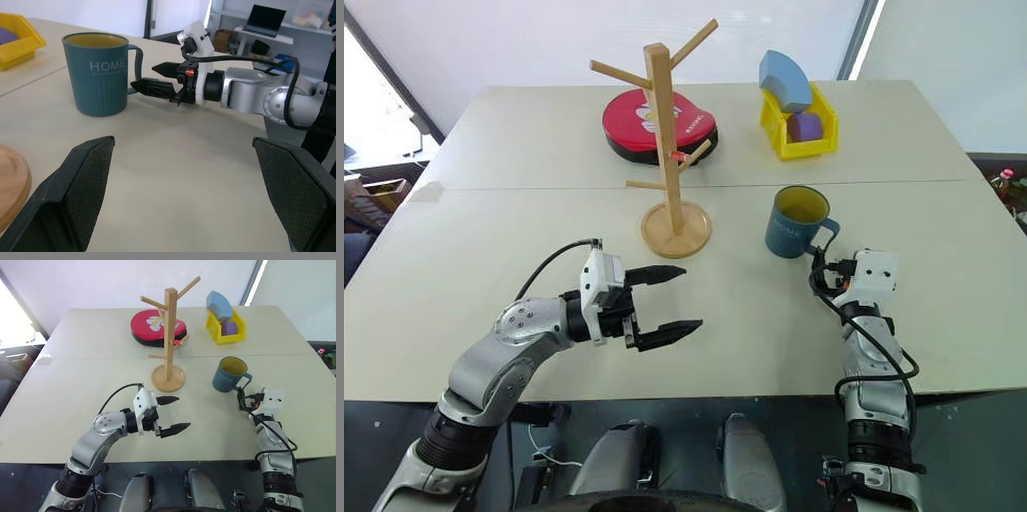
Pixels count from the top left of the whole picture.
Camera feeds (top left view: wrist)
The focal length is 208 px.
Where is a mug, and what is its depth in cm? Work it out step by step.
Position in the image: (99, 71)
Edges: (69, 74), (127, 74)
Size in the image = 127 − 69 = 58 px
True size ≈ 7.6 cm
Distance from the camera = focal length × true size / size in the image = 208 × 7.6 / 58 = 27.3 cm
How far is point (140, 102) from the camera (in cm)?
35.3
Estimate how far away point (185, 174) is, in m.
0.234
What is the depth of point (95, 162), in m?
0.079
